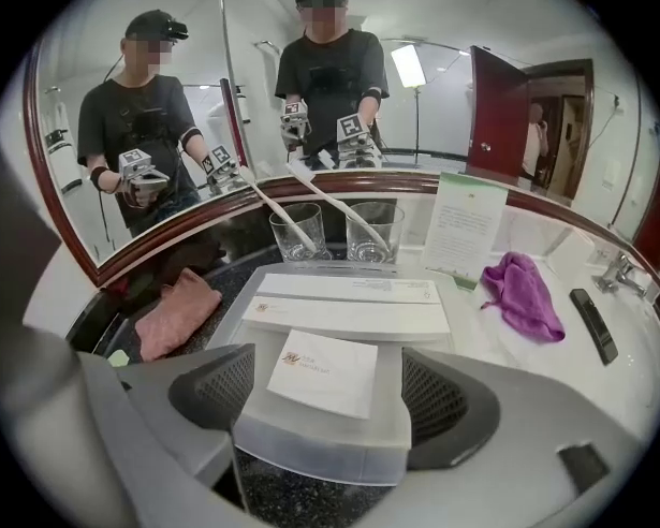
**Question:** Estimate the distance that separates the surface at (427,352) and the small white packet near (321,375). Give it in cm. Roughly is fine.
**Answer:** 7cm

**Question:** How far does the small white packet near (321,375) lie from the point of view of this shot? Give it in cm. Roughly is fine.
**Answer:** 10cm

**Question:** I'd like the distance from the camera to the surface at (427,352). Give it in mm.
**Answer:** 69mm

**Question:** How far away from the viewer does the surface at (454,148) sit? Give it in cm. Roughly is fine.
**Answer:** 150cm

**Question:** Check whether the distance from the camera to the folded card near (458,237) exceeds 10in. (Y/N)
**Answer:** N

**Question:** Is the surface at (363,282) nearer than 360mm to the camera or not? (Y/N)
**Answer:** Y

